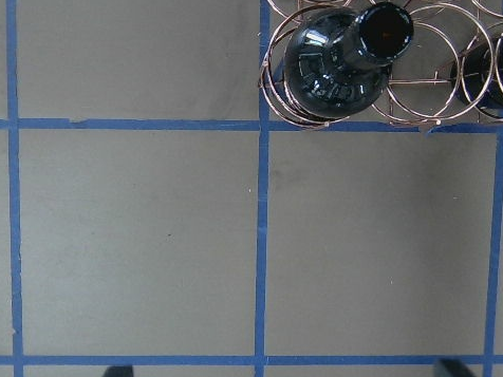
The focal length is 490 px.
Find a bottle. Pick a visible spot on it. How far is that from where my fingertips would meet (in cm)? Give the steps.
Where the fingertips would meet: pixel (281, 372), depth: about 16.0 cm
Bottle: pixel (341, 52), depth: about 26.8 cm
Forward = object depth - fingertip depth = 26.8 - 16.0 = 10.8 cm
Right of the fingertips: about 4.0 cm
Down from the fingertips: about -13.5 cm
Distance = sqrt(forward^2 + right^2 + down^2) = sqrt(10.8^2 + 4.0^2 + (-13.5)^2) = 17.7 cm
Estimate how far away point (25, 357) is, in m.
0.49
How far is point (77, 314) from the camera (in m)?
0.49
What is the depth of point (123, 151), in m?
0.48
